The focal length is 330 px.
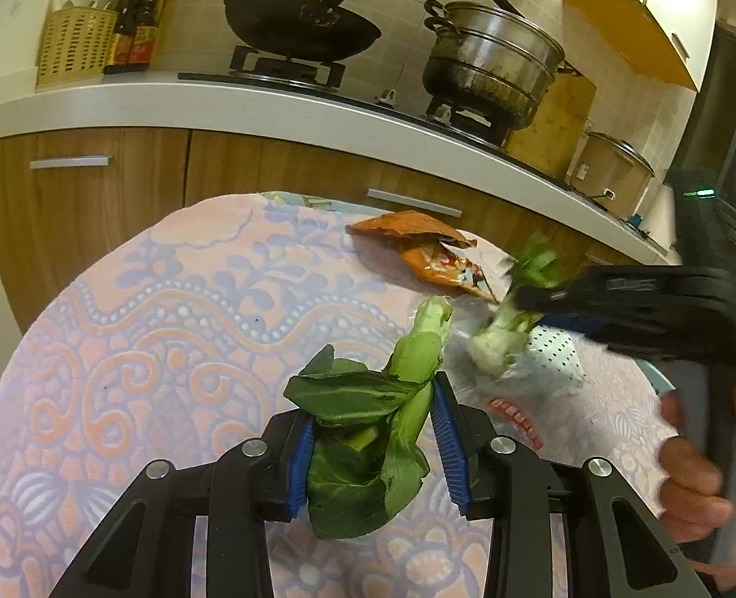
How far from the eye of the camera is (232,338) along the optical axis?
0.566 ft

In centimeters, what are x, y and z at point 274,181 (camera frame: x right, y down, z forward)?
(-11.2, -14.0, 36.7)

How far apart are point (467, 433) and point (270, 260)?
19.3cm

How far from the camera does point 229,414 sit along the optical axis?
13.7 centimetres

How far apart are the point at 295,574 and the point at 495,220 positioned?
0.50m

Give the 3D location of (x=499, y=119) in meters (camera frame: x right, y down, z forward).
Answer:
(0.285, -0.394, 0.606)

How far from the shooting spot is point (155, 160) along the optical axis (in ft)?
1.00

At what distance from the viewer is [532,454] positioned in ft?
0.22

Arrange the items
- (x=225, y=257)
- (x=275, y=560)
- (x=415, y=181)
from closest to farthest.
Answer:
(x=275, y=560) < (x=225, y=257) < (x=415, y=181)

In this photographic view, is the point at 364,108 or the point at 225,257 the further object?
the point at 364,108

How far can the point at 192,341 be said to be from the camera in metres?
0.16

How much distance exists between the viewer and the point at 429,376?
0.365 feet

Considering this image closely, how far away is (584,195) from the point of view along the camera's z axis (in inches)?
32.80

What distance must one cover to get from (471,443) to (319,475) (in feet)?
0.14

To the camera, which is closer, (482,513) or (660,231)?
(482,513)

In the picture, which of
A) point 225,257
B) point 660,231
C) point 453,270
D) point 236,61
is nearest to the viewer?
point 225,257

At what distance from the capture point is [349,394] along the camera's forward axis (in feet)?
0.32

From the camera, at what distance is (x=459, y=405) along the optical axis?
94mm

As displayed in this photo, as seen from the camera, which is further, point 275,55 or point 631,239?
point 631,239

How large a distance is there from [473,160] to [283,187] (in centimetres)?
24.7

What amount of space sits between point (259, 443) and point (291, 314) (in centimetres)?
12.9

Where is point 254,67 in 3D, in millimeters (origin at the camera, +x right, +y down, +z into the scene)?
(-220, -440, 489)

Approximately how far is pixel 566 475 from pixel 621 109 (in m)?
1.57
